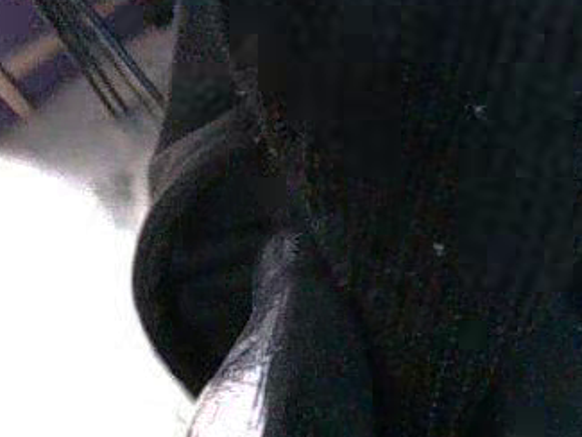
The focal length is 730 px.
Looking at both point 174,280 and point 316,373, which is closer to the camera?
point 316,373

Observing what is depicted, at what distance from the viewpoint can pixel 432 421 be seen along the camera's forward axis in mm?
63

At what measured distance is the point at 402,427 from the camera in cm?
6.4

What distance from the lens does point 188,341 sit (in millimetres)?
122

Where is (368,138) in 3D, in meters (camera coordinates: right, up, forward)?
(0.006, 0.006, 0.058)

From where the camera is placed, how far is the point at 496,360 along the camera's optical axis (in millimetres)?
60

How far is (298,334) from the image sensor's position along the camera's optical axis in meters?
0.063

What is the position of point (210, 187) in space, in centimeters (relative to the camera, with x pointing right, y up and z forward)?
(-1.2, 0.5, 11.1)

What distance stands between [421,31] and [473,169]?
0.037ft

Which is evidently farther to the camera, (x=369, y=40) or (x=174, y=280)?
(x=174, y=280)

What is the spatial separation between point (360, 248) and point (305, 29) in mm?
19

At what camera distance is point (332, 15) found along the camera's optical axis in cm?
5.7

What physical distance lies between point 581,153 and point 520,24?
1.1 centimetres

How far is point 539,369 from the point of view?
0.195 ft

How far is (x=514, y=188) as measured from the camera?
5.5 centimetres

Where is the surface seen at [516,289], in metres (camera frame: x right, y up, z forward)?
(0.018, -0.006, 0.057)

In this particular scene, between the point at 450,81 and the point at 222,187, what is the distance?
6.1cm

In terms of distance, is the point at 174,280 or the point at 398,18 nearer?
the point at 398,18

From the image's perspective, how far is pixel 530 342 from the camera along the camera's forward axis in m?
0.062
